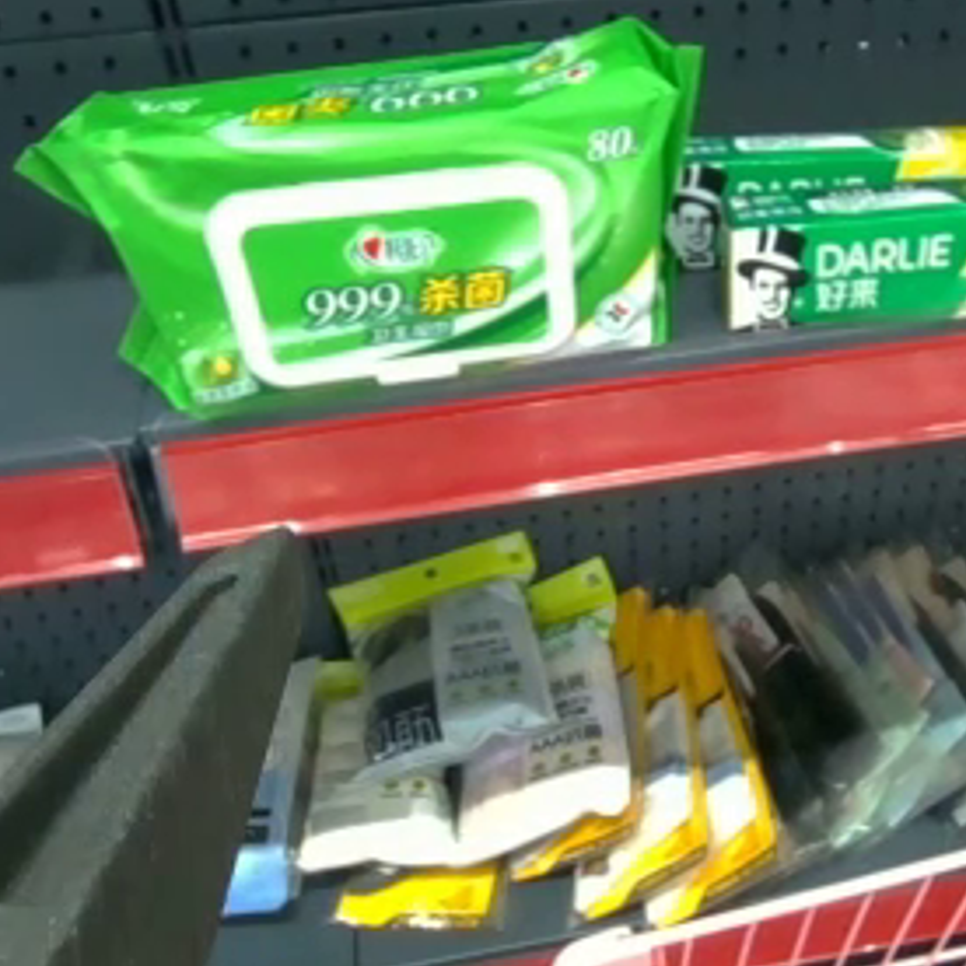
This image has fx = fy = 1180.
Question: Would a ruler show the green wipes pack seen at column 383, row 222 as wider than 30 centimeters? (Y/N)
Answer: N

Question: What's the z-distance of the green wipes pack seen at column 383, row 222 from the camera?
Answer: 38 centimeters

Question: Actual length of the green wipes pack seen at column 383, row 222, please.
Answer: 18 centimeters

